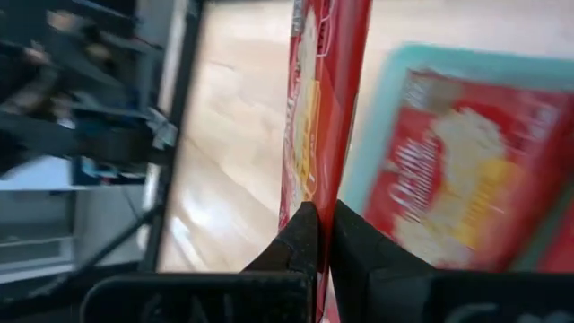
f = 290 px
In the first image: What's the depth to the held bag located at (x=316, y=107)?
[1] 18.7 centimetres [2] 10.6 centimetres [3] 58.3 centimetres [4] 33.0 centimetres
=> 2
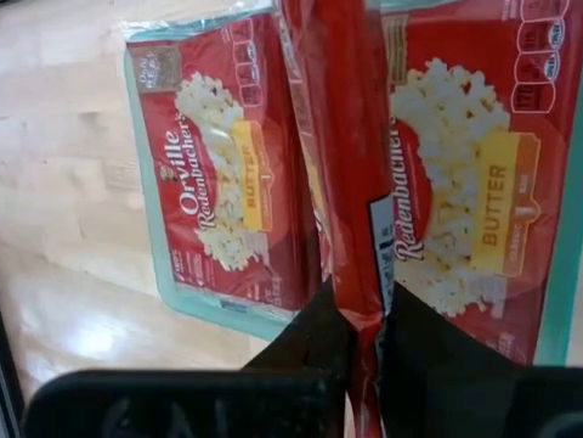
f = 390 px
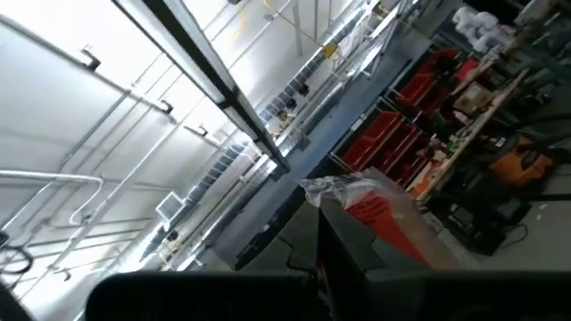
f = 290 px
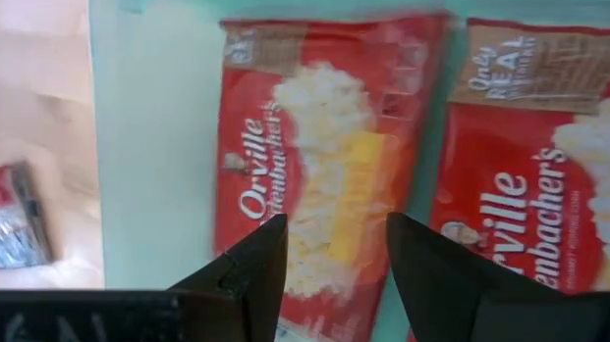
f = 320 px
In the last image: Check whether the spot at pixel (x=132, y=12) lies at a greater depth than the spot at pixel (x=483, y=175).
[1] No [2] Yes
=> 2
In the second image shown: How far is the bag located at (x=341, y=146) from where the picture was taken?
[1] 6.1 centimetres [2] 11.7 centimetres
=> 1
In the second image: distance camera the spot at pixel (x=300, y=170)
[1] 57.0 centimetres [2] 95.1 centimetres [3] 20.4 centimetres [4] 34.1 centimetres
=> 3
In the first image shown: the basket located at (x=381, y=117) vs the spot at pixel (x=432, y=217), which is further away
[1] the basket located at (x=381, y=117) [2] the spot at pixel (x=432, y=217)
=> 1
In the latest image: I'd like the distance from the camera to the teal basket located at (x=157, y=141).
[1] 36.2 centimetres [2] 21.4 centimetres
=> 2
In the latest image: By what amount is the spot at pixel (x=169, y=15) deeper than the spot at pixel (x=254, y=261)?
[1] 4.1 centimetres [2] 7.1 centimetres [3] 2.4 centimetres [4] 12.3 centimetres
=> 4
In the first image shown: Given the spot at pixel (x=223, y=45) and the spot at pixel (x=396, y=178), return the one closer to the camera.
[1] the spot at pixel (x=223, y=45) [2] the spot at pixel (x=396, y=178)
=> 2
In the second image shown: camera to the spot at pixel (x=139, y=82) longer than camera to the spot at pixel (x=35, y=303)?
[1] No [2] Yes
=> 1
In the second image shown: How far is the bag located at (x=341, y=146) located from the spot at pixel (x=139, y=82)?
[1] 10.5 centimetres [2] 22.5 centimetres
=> 2
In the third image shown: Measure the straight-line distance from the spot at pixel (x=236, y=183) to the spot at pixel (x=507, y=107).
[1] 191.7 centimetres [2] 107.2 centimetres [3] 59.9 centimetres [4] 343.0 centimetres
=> 4
